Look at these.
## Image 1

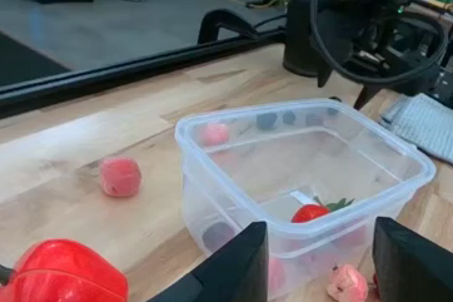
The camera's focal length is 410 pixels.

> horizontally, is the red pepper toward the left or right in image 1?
left
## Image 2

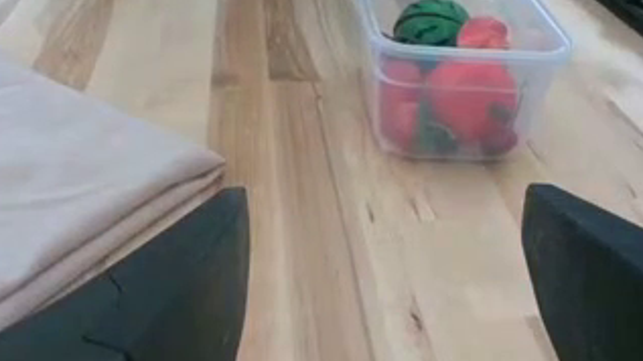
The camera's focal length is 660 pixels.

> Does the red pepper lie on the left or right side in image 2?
right
